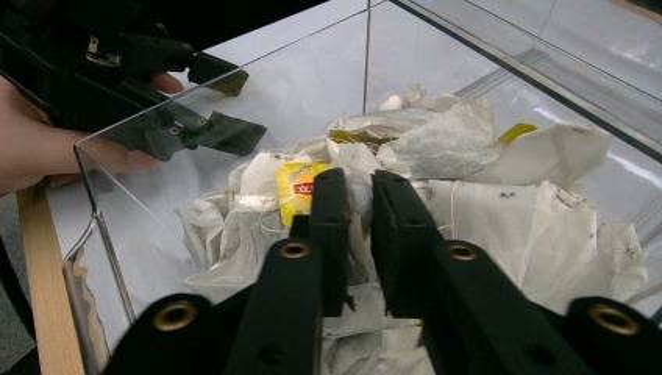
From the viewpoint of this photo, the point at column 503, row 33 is 30.9 cm away.
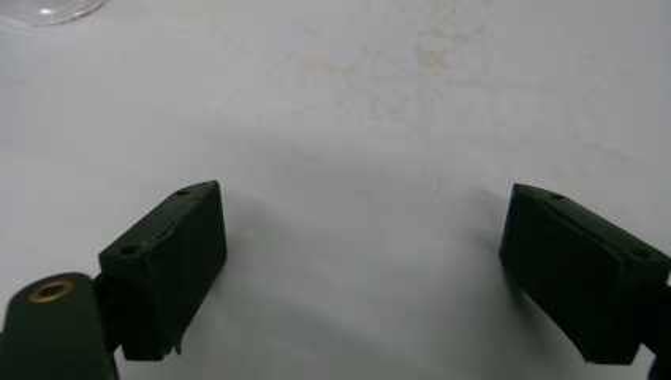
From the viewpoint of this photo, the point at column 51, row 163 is 11.4 cm away.
